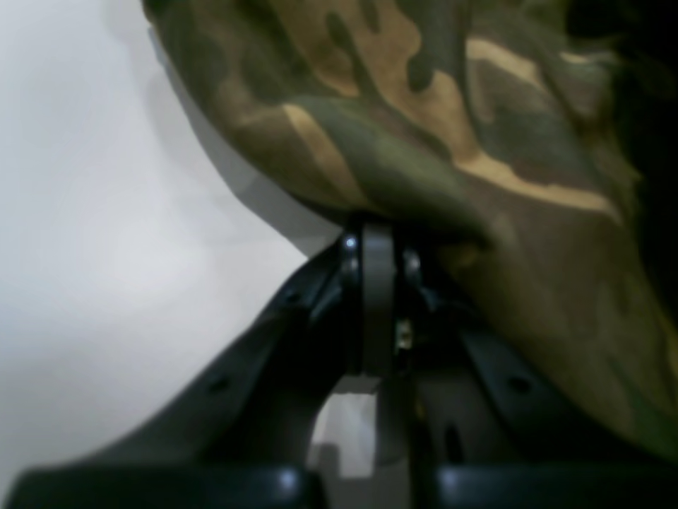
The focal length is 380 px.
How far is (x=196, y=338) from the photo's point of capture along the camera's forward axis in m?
0.126

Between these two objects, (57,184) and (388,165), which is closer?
(388,165)

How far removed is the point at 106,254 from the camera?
0.428 feet

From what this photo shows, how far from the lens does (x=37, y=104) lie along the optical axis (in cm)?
13.9

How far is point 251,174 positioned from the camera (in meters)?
0.136

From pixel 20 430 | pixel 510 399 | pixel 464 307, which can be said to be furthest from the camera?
pixel 20 430

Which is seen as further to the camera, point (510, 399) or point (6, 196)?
point (6, 196)

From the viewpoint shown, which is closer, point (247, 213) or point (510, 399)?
point (510, 399)

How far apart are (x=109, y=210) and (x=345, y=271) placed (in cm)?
8.8

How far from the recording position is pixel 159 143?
0.449 feet

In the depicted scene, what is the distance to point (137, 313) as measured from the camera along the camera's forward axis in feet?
0.417

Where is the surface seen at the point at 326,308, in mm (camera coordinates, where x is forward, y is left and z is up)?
(87, 3, -12)

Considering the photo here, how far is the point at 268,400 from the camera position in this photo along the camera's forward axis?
6.5 cm

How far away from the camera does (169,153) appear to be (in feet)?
0.447

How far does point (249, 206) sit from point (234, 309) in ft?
0.114

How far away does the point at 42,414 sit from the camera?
4.76 inches

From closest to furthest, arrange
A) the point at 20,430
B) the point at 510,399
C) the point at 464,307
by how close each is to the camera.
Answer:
the point at 510,399 → the point at 464,307 → the point at 20,430

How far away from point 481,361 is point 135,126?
5.28 inches

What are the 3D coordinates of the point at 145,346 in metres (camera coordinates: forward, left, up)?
(0.125, 0.060, -0.029)

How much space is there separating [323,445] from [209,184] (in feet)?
0.307

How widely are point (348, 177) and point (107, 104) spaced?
96mm

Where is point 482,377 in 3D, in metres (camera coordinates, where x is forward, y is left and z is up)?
(0.062, -0.024, -0.021)

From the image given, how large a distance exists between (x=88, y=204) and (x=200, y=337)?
5.8 cm
